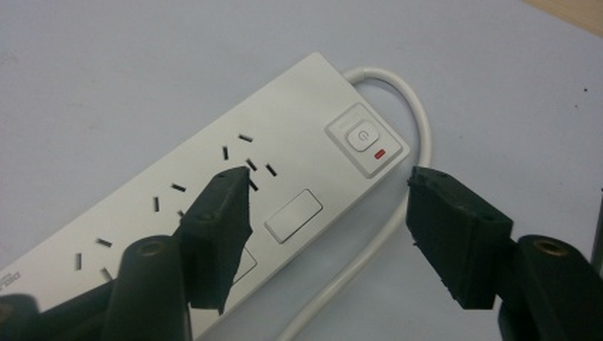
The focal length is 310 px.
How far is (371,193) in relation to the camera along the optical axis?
191 mm

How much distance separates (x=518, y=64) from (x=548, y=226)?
11.6 centimetres

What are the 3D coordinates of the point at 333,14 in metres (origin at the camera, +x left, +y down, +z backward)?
(-0.024, -0.114, -0.225)

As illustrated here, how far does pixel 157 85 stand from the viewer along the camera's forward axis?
203 mm

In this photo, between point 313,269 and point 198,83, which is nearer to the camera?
point 313,269

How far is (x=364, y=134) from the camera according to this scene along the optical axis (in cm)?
17.2

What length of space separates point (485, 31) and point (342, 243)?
19.1 cm

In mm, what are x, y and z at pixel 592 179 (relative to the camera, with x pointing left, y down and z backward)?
(-191, 6, -201)

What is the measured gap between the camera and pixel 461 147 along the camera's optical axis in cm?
20.2

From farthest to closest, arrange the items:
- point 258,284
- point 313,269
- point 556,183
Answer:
point 556,183
point 313,269
point 258,284

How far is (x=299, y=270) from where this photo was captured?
0.580 ft

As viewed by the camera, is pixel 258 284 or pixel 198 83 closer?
pixel 258 284

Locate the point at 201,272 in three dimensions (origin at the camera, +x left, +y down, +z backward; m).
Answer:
(0.023, 0.024, -0.071)

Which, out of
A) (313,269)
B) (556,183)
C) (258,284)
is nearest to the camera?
(258,284)

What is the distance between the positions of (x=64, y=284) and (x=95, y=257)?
1.7 cm

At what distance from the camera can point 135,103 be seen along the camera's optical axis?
0.653 ft

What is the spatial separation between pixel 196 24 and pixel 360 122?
0.138 meters

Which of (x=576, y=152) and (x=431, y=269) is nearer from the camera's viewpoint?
(x=431, y=269)

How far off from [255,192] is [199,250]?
3.64 inches

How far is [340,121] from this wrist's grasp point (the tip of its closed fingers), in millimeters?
71

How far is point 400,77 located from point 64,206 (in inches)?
8.72

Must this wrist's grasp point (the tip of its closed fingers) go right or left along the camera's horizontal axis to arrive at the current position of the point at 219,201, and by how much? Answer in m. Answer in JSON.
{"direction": "left", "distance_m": 0.030}

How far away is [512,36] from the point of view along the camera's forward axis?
8.99 inches

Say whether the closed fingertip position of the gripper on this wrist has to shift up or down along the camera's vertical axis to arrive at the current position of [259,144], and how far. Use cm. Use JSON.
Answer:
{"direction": "up", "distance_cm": 2.1}

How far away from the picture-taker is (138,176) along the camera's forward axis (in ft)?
0.528

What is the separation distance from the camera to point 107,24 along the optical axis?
0.214m

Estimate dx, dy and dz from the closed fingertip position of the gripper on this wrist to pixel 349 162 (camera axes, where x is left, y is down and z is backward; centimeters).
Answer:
(-1.7, -1.1, -5.7)
